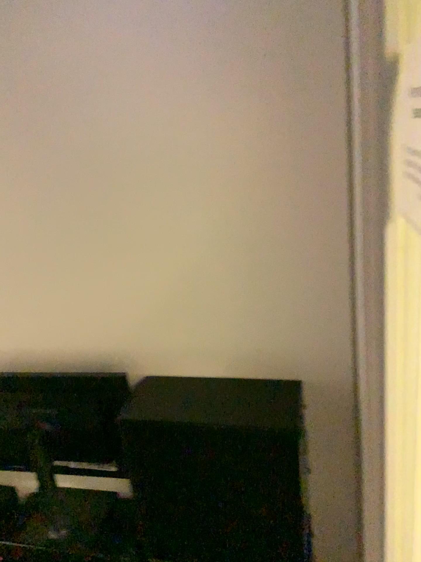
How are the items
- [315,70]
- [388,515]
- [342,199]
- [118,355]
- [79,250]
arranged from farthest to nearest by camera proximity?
[118,355] → [79,250] → [342,199] → [315,70] → [388,515]

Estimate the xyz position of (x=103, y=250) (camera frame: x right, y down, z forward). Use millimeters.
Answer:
(-289, -67, 1271)

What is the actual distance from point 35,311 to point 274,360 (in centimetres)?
72

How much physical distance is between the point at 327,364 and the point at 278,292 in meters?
0.24

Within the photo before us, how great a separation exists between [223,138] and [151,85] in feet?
0.69

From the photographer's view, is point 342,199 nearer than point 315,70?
No

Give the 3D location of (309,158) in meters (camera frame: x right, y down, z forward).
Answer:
(0.23, -0.27, 1.07)

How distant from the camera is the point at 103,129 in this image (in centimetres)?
116

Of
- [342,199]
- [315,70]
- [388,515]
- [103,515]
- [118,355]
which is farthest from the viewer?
[103,515]

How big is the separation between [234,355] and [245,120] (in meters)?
0.61

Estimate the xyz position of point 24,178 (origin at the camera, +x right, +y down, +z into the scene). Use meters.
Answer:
(-0.50, -0.26, 1.25)

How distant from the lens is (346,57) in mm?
901

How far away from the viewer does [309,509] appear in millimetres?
1403

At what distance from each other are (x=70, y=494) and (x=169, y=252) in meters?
0.91

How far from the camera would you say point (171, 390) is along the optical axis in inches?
48.6

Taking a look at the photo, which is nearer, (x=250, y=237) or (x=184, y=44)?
(x=184, y=44)

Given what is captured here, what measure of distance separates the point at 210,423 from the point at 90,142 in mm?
758

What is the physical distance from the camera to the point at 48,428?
1383 millimetres

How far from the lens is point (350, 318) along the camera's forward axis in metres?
1.18

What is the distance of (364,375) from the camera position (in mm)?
953

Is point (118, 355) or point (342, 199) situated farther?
point (118, 355)

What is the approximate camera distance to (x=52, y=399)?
1368mm

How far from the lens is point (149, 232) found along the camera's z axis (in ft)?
4.01
